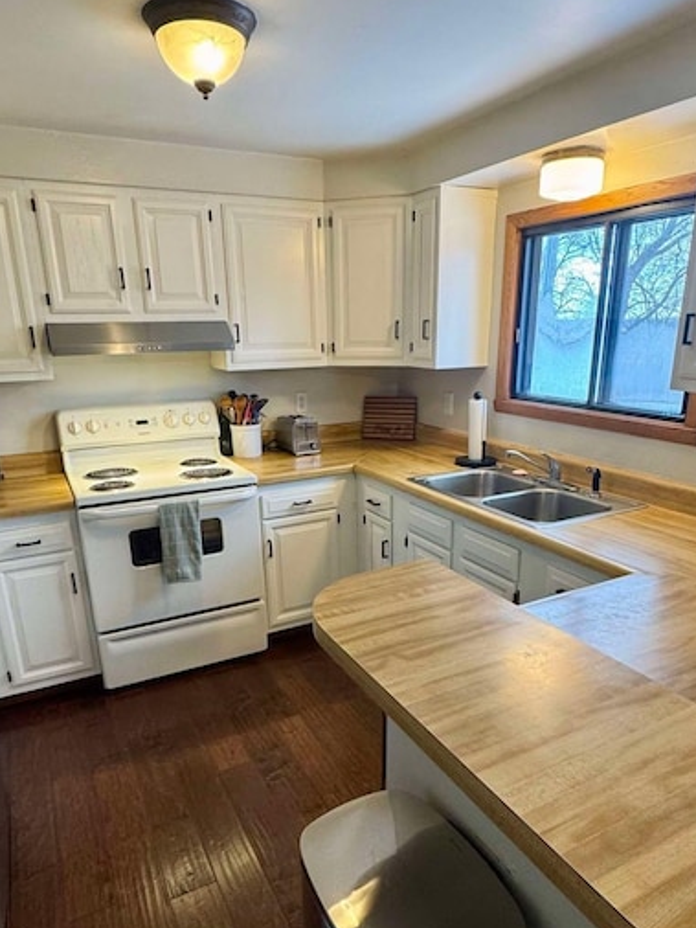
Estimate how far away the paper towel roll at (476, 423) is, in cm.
291.4
